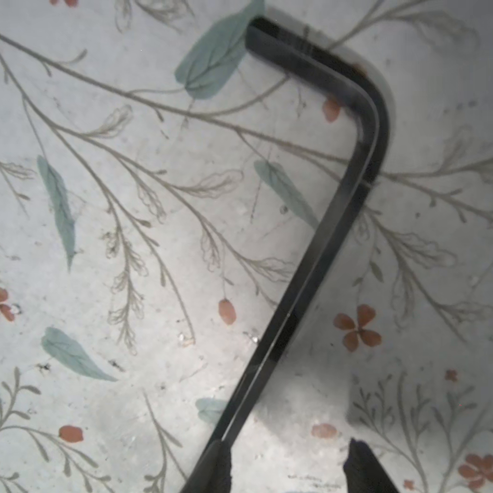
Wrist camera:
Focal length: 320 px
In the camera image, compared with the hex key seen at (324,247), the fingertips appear lower.
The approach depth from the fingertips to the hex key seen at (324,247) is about 3 centimetres.
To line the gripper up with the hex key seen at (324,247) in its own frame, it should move 1 centimetre right and 5 centimetres up.
